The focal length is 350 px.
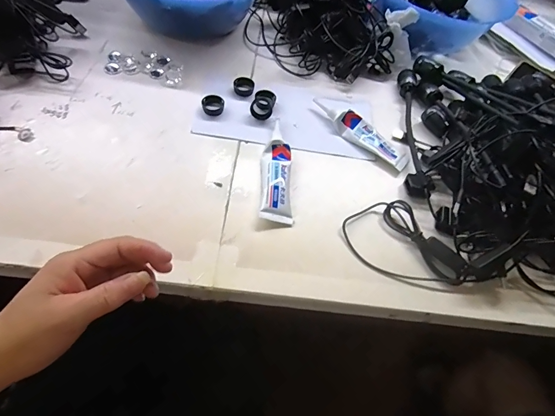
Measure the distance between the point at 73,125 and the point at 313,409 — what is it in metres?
0.667

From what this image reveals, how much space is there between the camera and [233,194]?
399 mm

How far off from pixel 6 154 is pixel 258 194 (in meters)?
0.276

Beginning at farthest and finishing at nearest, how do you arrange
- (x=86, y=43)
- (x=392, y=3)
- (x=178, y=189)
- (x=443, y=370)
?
(x=443, y=370) → (x=392, y=3) → (x=86, y=43) → (x=178, y=189)

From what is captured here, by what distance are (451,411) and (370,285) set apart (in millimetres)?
467

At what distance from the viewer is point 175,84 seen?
0.478 metres

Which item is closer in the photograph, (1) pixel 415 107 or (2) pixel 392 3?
(1) pixel 415 107

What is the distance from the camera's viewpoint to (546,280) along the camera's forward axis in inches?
15.73

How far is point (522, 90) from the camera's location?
52.0 centimetres

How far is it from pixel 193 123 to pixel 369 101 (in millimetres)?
258

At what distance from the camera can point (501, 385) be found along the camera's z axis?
0.620 meters

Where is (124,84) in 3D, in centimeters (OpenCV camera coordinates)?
(-20.4, -16.6, 47.3)

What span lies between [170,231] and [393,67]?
43.5 centimetres

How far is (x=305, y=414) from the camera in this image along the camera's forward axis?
72.2 cm

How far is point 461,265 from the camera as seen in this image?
382mm

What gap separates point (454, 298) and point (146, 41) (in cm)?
51.6

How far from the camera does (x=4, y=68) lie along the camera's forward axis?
43.9cm

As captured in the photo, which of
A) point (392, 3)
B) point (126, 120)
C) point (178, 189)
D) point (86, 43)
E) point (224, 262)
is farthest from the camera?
point (392, 3)

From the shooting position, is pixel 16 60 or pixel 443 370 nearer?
pixel 16 60

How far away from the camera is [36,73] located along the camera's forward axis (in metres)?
0.457

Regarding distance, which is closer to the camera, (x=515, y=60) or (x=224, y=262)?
(x=224, y=262)

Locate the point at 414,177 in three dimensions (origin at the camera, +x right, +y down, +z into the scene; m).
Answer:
(0.168, -0.038, 0.431)

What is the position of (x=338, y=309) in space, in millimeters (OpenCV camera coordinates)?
(62, 102, 360)
